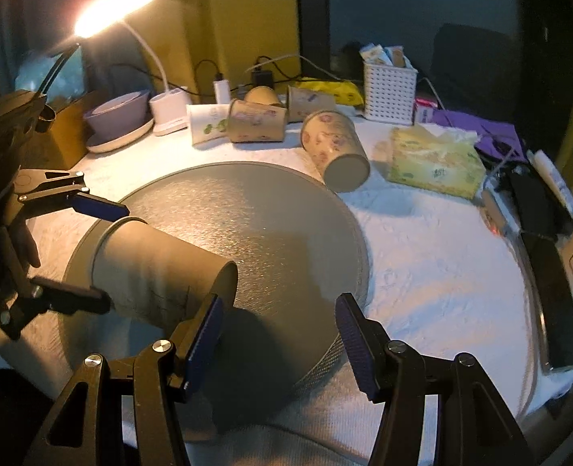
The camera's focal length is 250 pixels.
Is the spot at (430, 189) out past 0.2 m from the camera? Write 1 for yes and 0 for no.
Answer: 1
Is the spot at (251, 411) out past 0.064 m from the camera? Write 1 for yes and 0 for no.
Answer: 1
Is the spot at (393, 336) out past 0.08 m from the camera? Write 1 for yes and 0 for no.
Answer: 1
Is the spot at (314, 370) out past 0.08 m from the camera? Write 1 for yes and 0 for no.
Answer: 1
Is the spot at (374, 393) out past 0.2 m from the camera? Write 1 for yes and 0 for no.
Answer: 0
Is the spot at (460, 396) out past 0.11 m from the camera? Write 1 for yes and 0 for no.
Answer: 0
